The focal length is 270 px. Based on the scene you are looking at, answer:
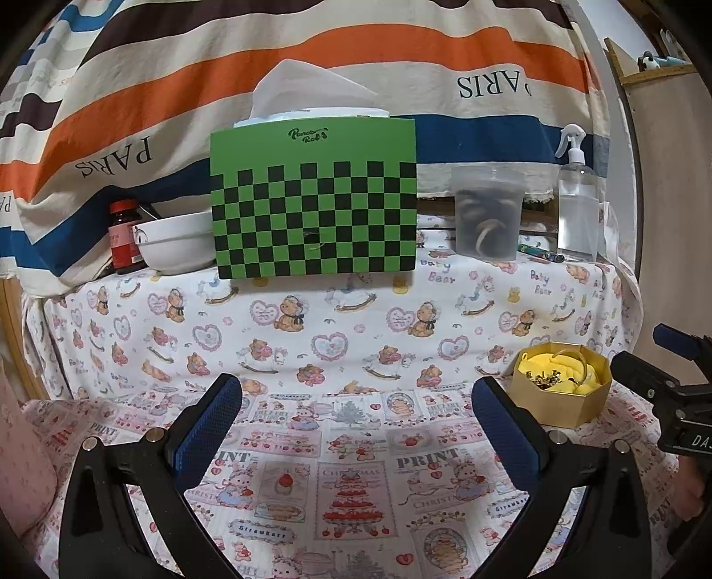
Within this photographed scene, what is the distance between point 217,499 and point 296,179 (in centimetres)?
25.3

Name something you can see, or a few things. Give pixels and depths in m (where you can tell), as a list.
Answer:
- small brown bottle (125, 236): 0.261 m
- printed cloth (356, 450): 0.207 m
- striped sheet (178, 89)
- green checked tissue box (314, 201): 0.205 m
- white bowl (174, 243): 0.220 m

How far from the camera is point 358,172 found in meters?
0.20

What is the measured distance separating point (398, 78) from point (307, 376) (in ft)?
1.21

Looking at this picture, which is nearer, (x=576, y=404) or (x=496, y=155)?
(x=576, y=404)

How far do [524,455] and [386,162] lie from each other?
20.8cm

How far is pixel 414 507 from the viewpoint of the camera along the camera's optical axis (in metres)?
0.15

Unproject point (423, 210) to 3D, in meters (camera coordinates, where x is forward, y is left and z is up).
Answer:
(0.344, -0.092, 0.116)

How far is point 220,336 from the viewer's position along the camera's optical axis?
25.7 centimetres

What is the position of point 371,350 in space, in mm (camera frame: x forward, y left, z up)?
(272, -17, -53)

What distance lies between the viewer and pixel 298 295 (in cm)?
25.0

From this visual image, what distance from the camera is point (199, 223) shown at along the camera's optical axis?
8.85 inches

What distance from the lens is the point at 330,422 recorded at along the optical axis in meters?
0.24

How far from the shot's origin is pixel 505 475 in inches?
6.24

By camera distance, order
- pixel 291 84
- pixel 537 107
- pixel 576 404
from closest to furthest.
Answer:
pixel 576 404 → pixel 291 84 → pixel 537 107

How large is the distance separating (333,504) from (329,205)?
0.739 feet

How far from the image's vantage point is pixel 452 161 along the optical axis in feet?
1.01

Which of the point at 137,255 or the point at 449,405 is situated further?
the point at 137,255
